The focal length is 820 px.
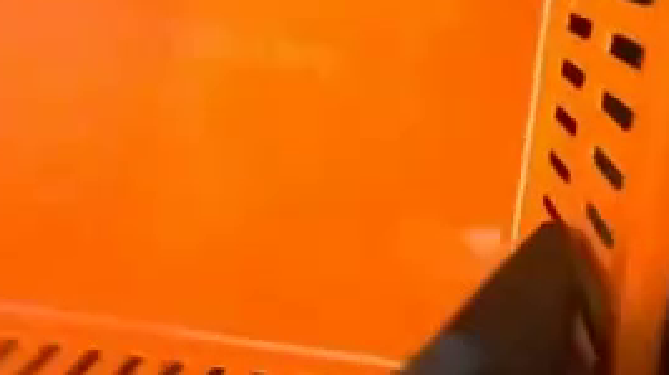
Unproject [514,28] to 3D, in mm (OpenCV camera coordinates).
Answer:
(32, -28, 141)

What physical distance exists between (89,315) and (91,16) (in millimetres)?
59

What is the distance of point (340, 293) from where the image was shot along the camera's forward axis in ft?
0.539

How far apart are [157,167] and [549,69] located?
0.251 feet

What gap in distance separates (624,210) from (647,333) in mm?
12

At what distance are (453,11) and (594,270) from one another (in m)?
0.066

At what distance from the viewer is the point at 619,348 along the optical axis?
77mm

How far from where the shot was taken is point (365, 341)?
16.6cm

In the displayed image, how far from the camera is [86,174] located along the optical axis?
168 millimetres

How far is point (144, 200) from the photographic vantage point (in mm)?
167

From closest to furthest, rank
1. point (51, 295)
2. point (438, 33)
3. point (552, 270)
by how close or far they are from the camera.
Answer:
point (552, 270)
point (438, 33)
point (51, 295)

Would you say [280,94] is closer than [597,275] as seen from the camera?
No

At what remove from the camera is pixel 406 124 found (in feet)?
0.495

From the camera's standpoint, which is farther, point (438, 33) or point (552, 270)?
point (438, 33)

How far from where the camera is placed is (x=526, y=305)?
0.255ft

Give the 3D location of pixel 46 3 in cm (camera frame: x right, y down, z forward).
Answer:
(-5.0, -3.3, 15.9)

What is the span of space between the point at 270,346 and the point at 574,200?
84mm

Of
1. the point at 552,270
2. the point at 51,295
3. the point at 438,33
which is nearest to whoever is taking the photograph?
the point at 552,270

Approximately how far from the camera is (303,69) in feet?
0.499

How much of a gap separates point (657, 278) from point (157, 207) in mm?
113

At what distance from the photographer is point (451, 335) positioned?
74mm

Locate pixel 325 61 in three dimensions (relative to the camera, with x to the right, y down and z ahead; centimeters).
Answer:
(-0.1, -2.3, 15.1)
